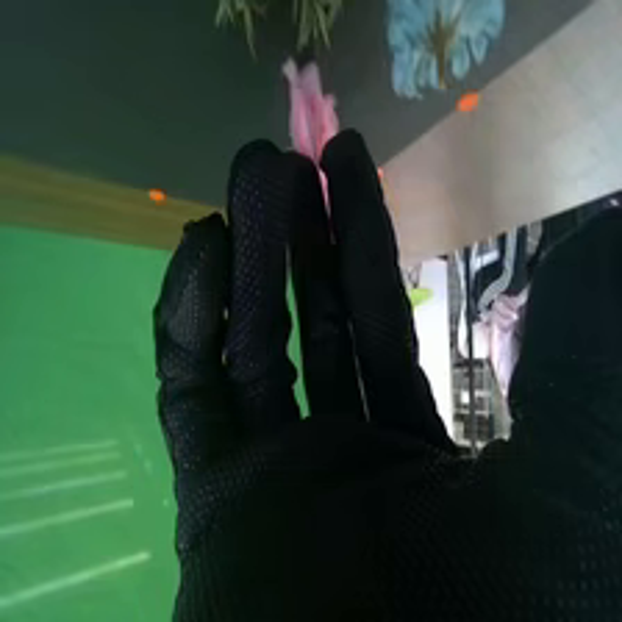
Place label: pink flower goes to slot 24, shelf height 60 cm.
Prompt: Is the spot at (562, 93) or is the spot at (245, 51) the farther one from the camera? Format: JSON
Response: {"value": "spot at (562, 93)"}

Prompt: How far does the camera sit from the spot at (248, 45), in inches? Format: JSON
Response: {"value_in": 6.1}

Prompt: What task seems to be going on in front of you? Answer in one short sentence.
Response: A black-gloved hand seems to be reaching for or handling a pink artificial flower.

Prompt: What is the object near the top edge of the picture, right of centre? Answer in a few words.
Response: A pale blue flower

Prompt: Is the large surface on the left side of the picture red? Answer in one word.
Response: No

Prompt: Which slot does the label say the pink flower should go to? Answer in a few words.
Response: Slot 24

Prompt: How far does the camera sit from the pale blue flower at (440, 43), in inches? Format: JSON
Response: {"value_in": 4.8}

